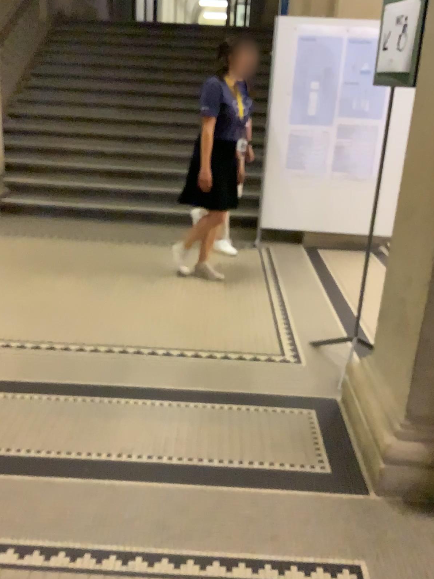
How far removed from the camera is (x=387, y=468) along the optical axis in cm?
219

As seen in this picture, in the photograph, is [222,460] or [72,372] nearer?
[222,460]

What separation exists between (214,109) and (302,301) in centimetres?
149

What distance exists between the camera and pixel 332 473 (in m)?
2.30

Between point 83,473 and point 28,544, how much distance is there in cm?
38

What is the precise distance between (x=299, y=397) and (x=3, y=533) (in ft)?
4.85

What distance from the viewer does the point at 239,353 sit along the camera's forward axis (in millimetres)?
3294

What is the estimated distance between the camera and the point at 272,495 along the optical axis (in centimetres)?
216

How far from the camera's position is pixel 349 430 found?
257 centimetres

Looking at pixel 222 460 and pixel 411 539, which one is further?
pixel 222 460

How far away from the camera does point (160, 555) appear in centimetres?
184

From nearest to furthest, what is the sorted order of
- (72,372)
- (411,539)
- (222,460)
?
(411,539)
(222,460)
(72,372)

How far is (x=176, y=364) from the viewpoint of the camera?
3.13m

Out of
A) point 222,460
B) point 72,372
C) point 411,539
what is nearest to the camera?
point 411,539

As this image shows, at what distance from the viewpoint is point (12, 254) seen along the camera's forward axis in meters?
4.80

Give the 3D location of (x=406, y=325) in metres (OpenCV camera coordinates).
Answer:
(0.69, 0.13, 2.15)

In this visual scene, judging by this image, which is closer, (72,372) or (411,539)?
(411,539)

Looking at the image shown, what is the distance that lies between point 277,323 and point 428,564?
6.51ft

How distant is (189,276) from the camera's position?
4496 millimetres

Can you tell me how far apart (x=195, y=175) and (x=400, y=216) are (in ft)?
7.38

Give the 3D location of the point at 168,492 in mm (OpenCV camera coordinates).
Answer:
(-178, 740, 2139)

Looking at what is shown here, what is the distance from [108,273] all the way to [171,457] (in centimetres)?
237

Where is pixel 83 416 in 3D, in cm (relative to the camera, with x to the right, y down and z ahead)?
(-59, 56, 259)
